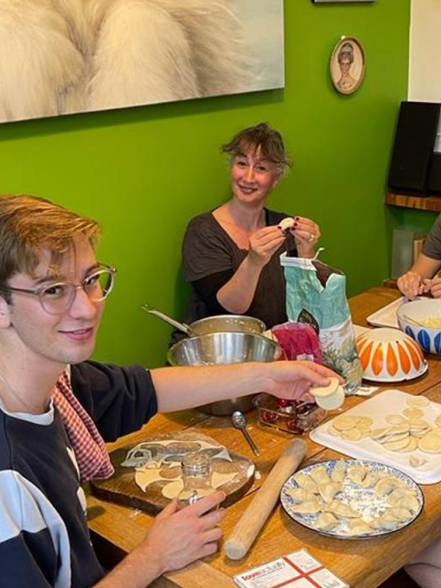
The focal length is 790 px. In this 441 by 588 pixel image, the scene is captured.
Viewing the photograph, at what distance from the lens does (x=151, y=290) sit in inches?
98.0

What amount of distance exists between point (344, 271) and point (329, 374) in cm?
170

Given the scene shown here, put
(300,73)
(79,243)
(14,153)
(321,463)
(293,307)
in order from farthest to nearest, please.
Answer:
(300,73) → (14,153) → (293,307) → (321,463) → (79,243)

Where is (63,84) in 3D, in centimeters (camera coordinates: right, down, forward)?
(-41, -55, 212)

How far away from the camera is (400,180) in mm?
3262

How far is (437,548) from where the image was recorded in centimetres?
153

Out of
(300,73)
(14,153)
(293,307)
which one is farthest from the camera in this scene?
(300,73)

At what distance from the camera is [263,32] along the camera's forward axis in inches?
101

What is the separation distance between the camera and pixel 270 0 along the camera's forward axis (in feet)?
8.43

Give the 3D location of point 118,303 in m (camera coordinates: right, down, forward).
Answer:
(-0.31, 0.03, 2.39)

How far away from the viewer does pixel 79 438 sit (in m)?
1.32

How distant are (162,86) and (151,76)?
0.05 metres

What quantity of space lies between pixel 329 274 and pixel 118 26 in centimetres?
101

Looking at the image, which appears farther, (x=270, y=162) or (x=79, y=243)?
(x=270, y=162)

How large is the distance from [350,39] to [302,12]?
284mm

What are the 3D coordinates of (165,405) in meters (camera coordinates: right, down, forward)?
(-0.10, 0.21, 1.51)

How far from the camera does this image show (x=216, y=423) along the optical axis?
5.26 feet

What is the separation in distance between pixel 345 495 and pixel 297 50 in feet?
6.19

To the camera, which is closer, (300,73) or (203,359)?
(203,359)

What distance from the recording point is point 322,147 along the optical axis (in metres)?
2.98

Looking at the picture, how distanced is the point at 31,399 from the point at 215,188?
1578 millimetres

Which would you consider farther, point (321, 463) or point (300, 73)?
point (300, 73)

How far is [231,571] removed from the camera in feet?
3.84
